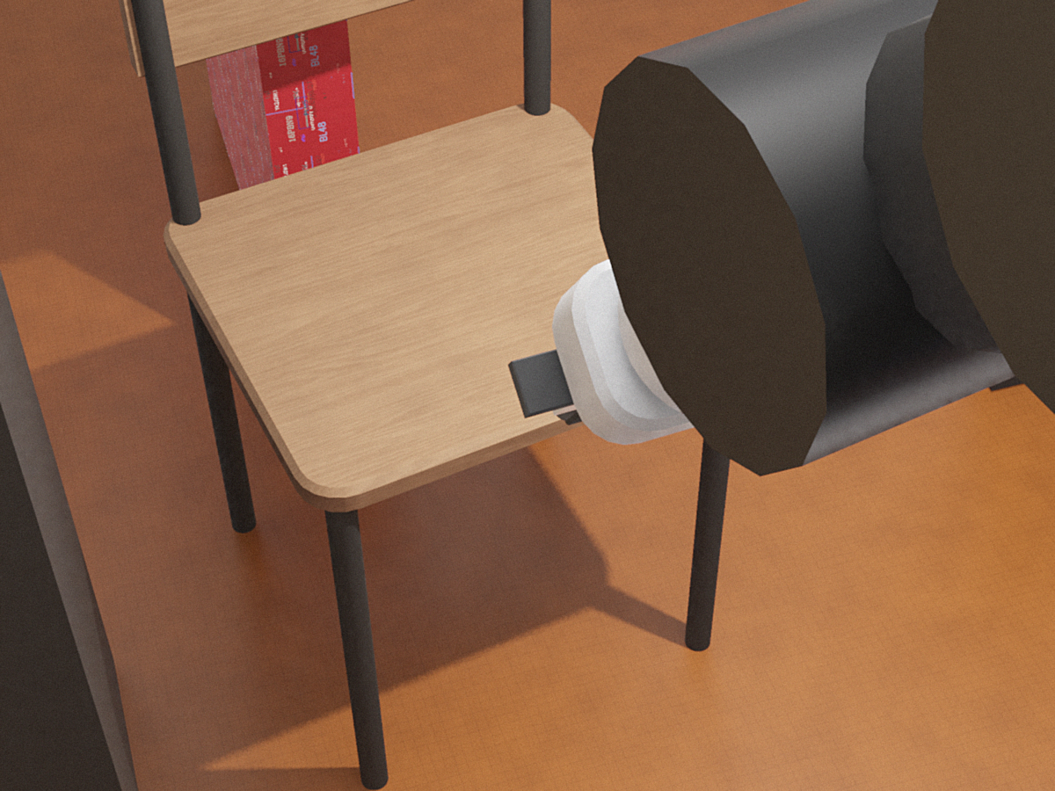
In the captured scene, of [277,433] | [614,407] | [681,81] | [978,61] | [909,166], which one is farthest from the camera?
[277,433]

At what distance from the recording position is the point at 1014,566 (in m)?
2.015

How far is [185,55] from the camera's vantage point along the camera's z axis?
5.305 ft

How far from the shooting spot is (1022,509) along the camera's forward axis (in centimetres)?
207.4

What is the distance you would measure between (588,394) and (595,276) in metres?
0.034

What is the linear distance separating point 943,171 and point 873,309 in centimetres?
5.1

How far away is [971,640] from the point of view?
76.56 inches

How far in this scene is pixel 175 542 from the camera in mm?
2049

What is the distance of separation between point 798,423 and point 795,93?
68 mm

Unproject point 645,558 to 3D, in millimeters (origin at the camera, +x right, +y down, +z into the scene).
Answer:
(133, 184, 2027)

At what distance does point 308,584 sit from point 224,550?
0.364ft

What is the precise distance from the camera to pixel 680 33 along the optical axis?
2745 millimetres

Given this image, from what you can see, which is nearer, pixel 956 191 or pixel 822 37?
pixel 956 191

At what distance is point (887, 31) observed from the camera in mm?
370

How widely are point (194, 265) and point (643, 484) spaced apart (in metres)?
0.653

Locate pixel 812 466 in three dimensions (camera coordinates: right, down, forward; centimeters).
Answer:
(33.7, 8.4, 212.3)

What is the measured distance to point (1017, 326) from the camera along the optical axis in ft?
0.991

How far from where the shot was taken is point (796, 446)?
377mm

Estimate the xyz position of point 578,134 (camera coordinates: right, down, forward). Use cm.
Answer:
(5.2, -26.5, 182.4)

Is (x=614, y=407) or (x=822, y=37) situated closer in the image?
(x=822, y=37)

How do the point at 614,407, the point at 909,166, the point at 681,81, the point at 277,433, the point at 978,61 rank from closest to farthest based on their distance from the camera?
the point at 978,61 → the point at 909,166 → the point at 681,81 → the point at 614,407 → the point at 277,433

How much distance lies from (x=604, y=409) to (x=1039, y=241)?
0.750ft
